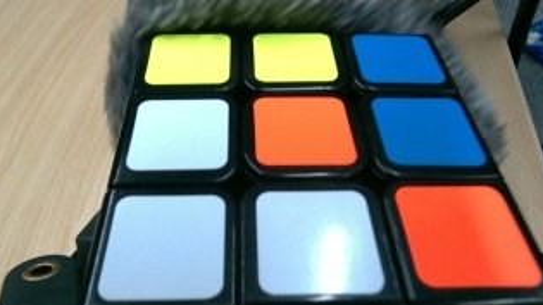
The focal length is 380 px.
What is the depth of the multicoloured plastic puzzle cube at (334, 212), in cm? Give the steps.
Real size: about 7.3 cm
Endpoints: (102, 212), (518, 212)
Size in pixels = 518 - 102 = 416 px
Depth = focal length * real size / size in pixels = 380 * 7.3 / 416 = 6.7 cm
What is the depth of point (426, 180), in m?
0.068
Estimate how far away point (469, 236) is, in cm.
6.2
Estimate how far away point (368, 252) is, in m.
0.061
